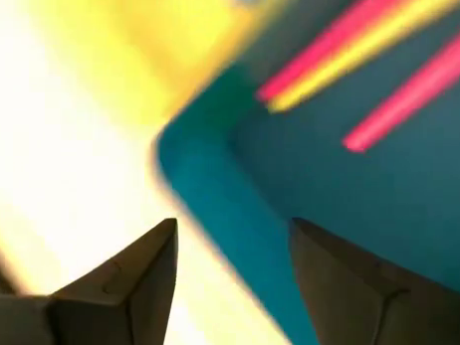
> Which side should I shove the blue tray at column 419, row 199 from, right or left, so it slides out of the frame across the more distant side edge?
Right
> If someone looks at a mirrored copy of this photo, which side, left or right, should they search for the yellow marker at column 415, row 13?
Left
